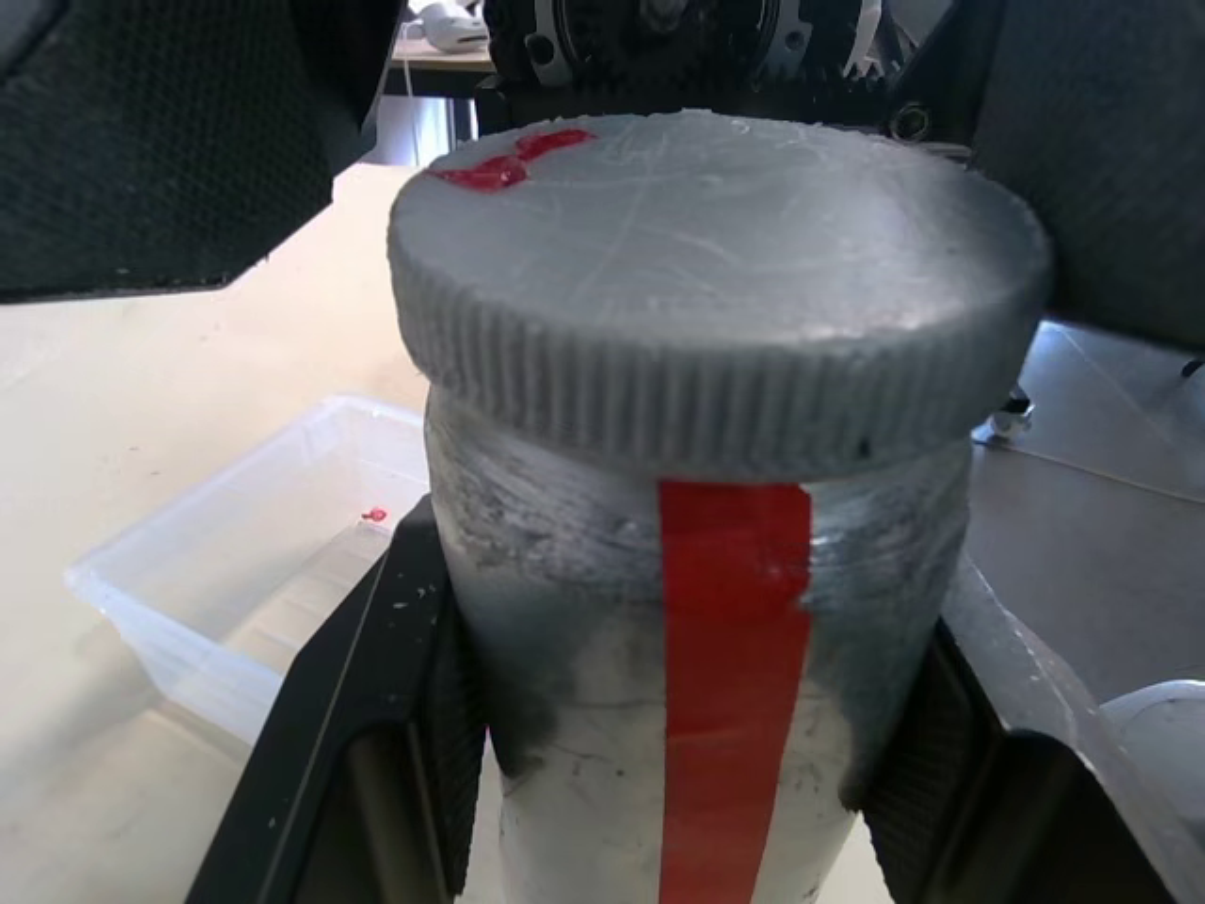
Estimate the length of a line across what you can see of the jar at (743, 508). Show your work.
True span ≈ 4.4 cm
Opposite edges: (435, 508), (966, 508)
Apparent span = 966 - 435 = 531 px
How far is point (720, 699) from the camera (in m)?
0.06
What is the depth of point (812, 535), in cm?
5.4
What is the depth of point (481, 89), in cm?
12.9
